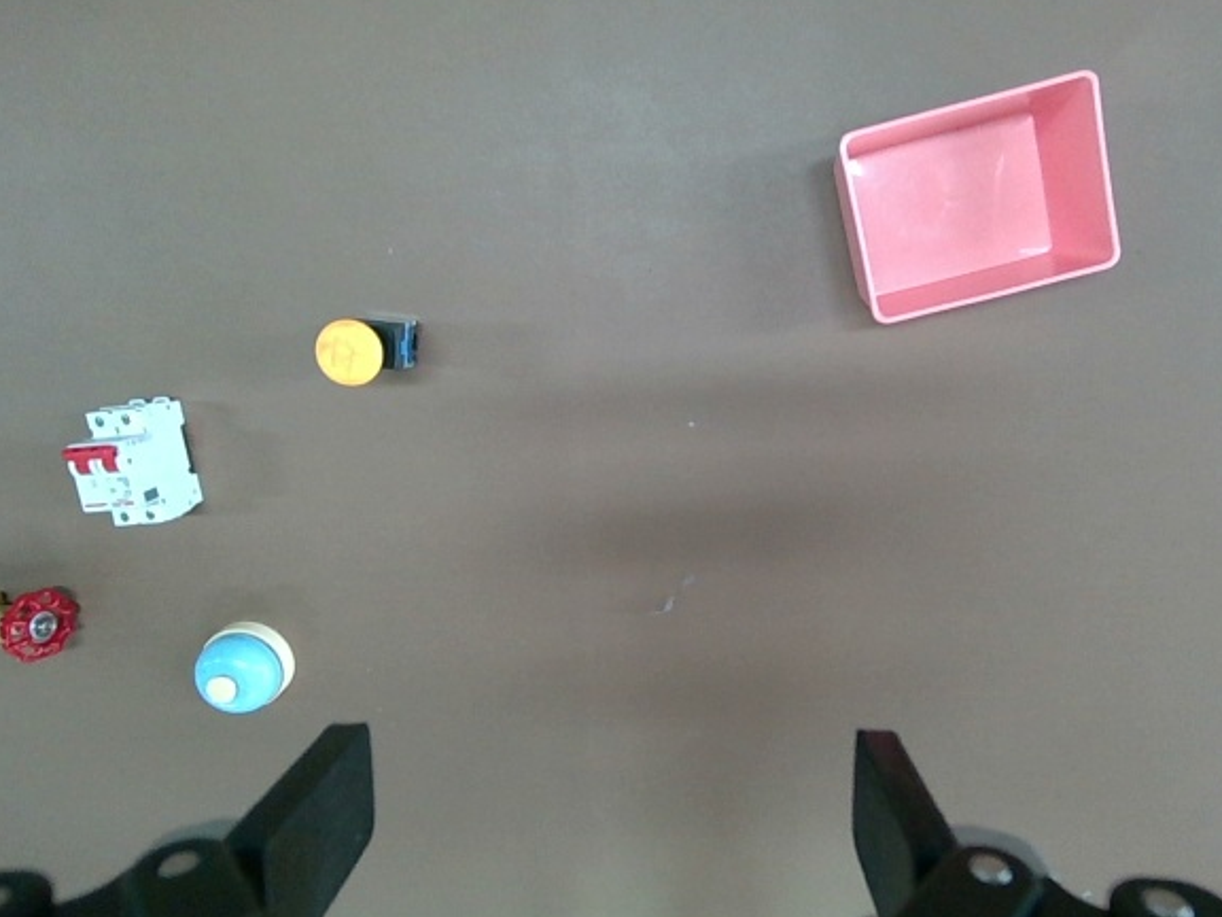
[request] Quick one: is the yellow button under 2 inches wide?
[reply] yep
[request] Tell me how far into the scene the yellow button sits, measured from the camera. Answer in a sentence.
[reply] From the viewpoint of this photo, the yellow button is 19 inches away.
